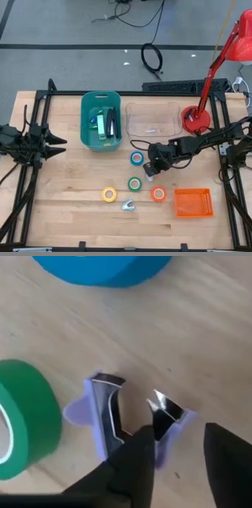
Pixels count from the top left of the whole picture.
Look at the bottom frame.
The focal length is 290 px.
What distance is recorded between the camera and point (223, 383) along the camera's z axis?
0.116 meters

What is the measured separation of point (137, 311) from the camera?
0.416 ft

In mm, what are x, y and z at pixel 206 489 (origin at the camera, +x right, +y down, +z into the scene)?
(38, 51, 132)

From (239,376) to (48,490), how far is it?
0.141m

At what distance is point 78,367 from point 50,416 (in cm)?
3.0

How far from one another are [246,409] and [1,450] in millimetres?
127

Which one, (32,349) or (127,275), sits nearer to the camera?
(127,275)

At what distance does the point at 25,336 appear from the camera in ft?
0.534

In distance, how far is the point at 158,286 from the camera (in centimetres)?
12.0

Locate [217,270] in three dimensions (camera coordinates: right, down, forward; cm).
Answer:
(3.5, -4.3, 10.7)

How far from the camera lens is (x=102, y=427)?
0.123 metres

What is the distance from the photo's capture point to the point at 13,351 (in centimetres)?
17.0

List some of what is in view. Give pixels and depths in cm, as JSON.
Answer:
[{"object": "purple remover", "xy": [103, 412], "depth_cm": 12.1}]

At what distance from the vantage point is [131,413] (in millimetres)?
142

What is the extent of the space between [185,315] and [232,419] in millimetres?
48

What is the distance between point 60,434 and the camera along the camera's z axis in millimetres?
167

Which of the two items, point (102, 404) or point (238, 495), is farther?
point (102, 404)

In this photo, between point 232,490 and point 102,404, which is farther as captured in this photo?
point 102,404
